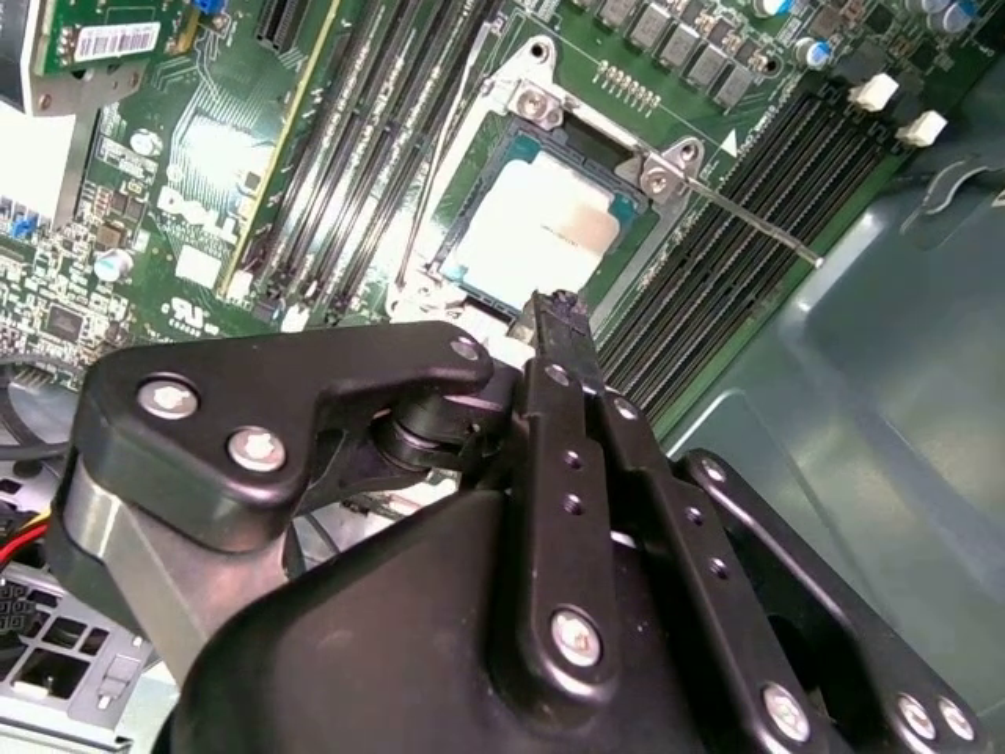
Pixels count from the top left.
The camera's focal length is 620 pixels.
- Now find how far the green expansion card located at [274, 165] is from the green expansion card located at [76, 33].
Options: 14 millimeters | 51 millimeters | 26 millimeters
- 51 millimeters
